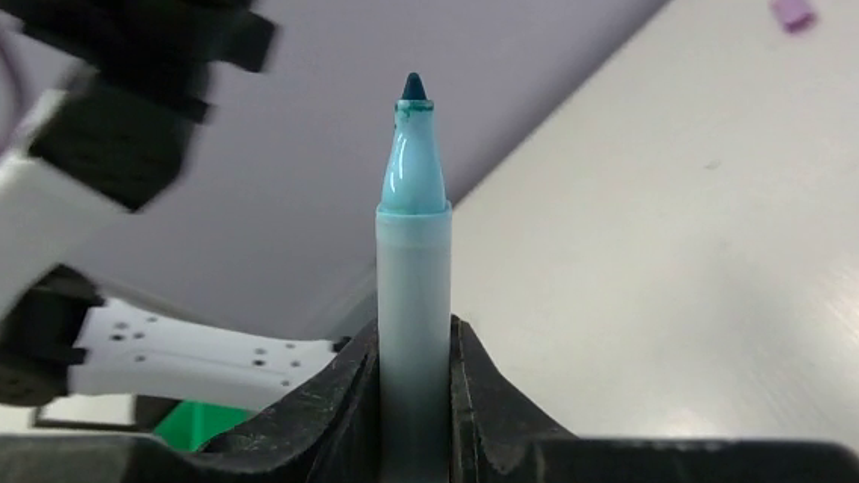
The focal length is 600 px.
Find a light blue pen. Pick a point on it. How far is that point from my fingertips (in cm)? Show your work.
Where the fingertips would meet: at (418, 334), depth ~ 14.9 cm
Light blue pen: at (413, 226), depth ~ 11.0 cm
Ahead = object depth - fingertip depth = 11.0 - 14.9 = -3.9 cm
Right of the fingertips ~ 0.0 cm
Down from the fingertips ~ -2.5 cm
Distance = sqrt(ahead**2 + right**2 + down**2) = sqrt((-3.9)**2 + 0.0**2 + (-2.5)**2) = 4.6 cm
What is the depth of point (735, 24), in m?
0.564
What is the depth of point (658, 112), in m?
0.587
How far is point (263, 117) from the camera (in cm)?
66.5
